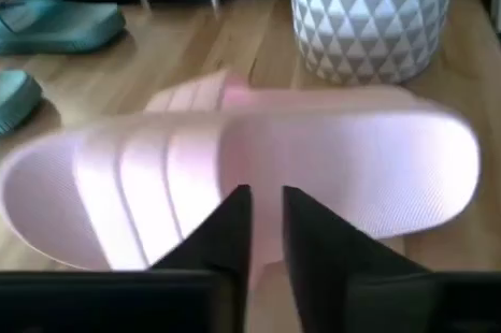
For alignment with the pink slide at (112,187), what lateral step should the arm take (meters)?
Close to 0.068 m left.
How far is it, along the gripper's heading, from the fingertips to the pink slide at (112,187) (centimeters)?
Approx. 4.3 cm.
